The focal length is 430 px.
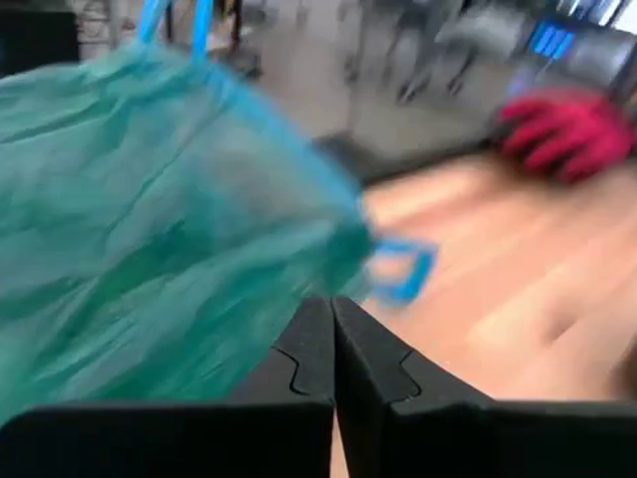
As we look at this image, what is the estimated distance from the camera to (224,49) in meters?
3.21

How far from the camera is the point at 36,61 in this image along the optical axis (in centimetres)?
186.9

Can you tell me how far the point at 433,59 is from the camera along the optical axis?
336.4 cm

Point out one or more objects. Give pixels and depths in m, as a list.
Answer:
- teal bag (93, 227): 0.171 m

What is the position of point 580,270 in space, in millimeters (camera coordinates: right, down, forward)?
(254, 30, 428)

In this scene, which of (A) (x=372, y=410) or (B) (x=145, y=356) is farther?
(B) (x=145, y=356)

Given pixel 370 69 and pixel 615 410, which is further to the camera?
pixel 370 69

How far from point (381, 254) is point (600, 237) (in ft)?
0.89

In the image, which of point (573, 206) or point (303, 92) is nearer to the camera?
point (573, 206)

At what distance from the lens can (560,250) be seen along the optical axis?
450mm

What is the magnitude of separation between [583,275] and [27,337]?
0.45 metres

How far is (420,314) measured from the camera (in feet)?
1.12

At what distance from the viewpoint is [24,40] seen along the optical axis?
1.80 meters

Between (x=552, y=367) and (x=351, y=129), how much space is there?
7.794 feet

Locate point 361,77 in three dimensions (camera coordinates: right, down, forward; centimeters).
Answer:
(33.8, -127.8, 344.0)

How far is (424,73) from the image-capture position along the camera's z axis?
11.252 feet

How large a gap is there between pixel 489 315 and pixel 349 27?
3.79 meters

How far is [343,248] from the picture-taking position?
22.1 centimetres
